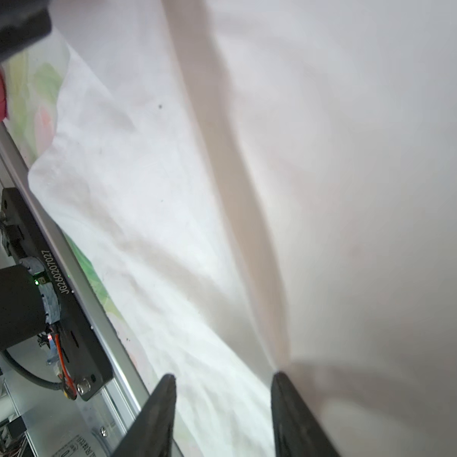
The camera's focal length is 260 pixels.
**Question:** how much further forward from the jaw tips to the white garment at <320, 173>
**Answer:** ~20 mm.

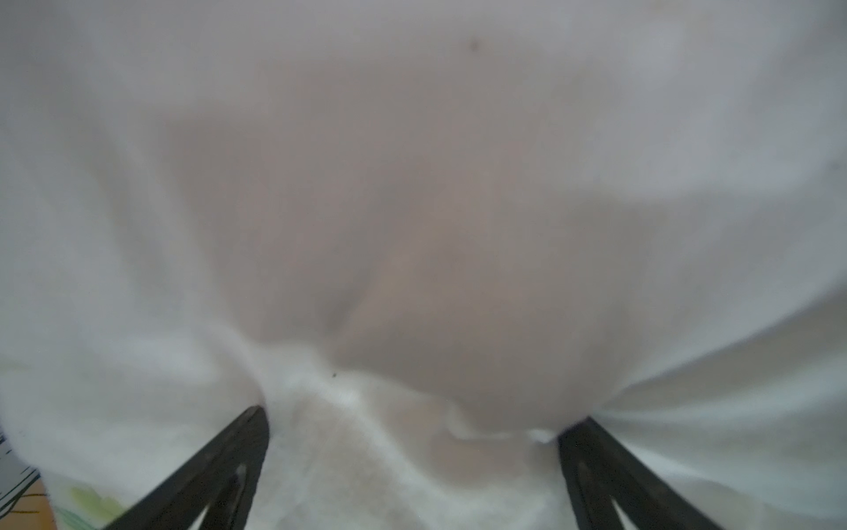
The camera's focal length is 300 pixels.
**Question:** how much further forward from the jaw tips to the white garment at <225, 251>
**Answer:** ~30 mm.

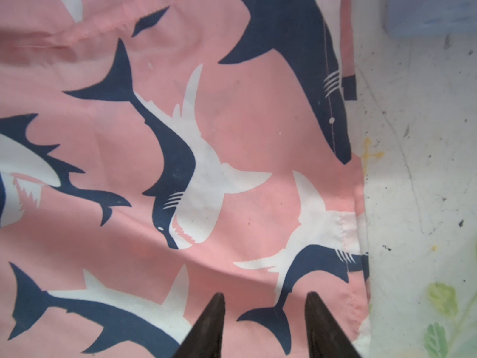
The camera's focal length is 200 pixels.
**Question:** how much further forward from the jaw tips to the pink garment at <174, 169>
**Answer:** ~78 mm.

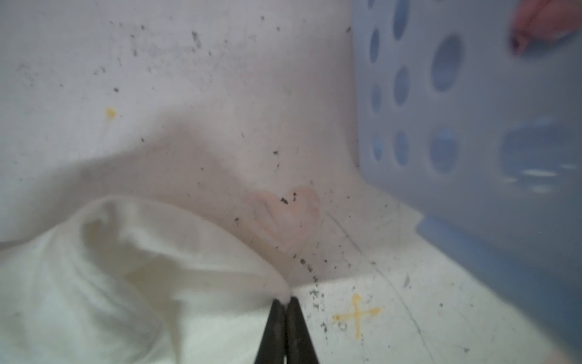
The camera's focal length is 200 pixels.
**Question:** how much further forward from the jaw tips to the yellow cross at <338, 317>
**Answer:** ~9 mm.

